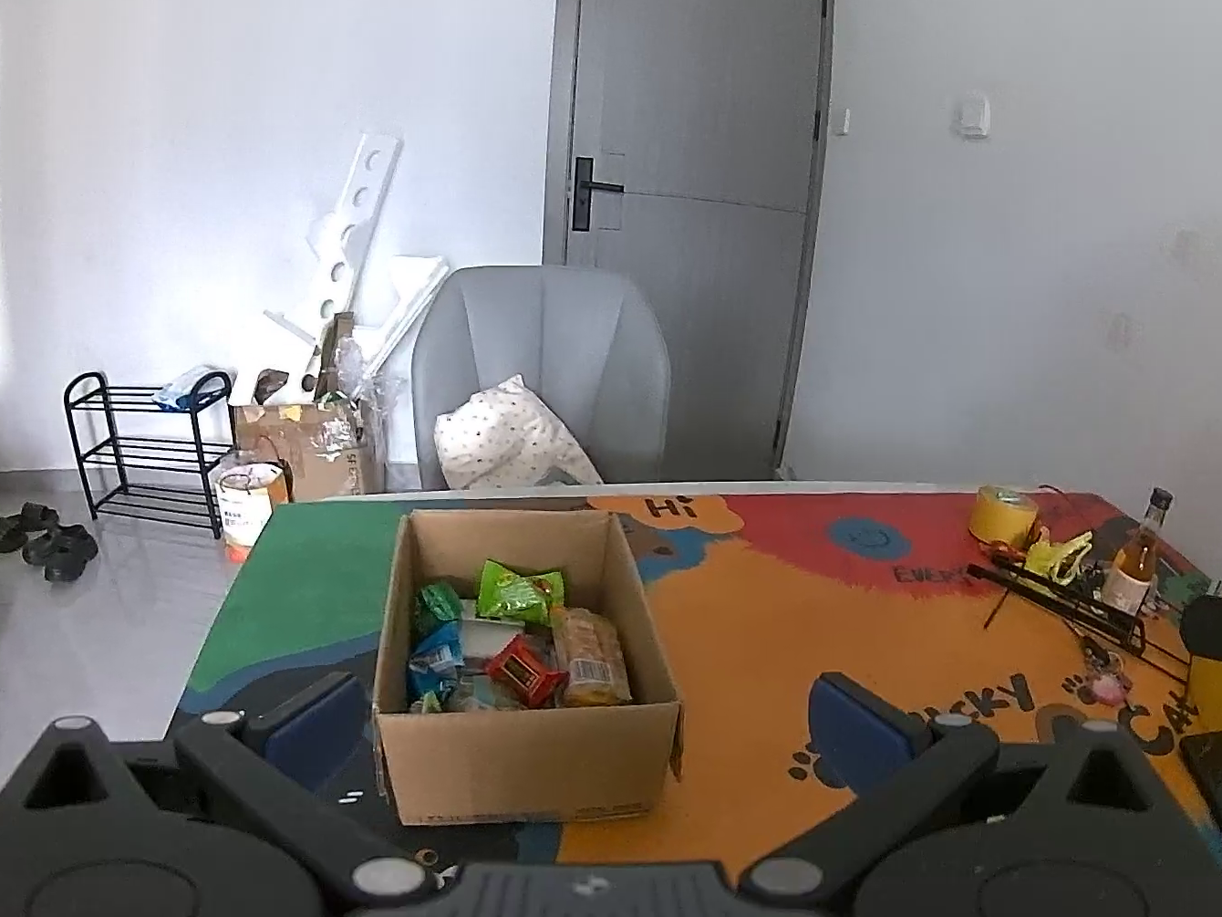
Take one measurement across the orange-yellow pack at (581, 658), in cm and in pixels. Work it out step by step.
True size ≈ 4.1 cm
Edge pixels: (558, 661), (622, 653)
Size in pixels = √((622 - 558)² + (661 - 653)²) = 64 px
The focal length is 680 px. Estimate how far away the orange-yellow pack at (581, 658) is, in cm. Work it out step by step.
Depth = focal length · true size / size in pixels = 680 · 4.1 / 64 = 43.6 cm
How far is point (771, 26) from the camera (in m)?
1.70
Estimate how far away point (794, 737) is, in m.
0.45
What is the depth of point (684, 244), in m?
2.04
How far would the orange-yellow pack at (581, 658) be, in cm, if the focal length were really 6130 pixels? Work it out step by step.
Depth = focal length · true size / size in pixels = 6130 · 4.1 / 64 = 392.7 cm
